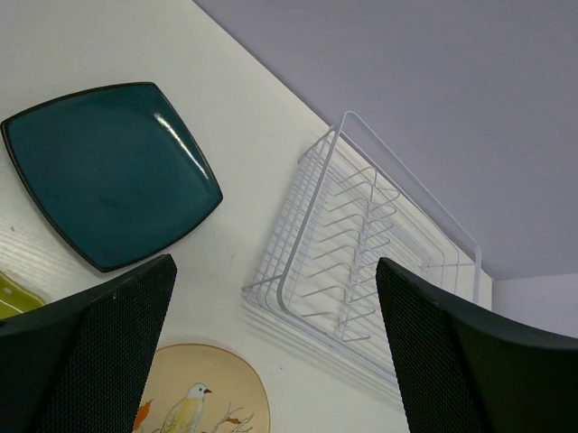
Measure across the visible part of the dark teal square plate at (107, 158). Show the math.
True span ≈ 18.4 cm
Opposite edges: (41, 209), (185, 126)
Span in pixels = √((185 − 41)² + (209 − 126)²) = 166 px
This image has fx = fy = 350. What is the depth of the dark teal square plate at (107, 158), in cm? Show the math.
Depth = focal length × true span ÷ span in pixels = 350 × 18.4 ÷ 166 = 38.8 cm
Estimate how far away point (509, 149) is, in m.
0.58
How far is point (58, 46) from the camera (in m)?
0.39
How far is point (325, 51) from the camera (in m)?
0.53
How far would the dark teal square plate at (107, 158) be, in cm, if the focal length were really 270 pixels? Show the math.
Depth = focal length × true span ÷ span in pixels = 270 × 18.4 ÷ 166 = 29.9 cm
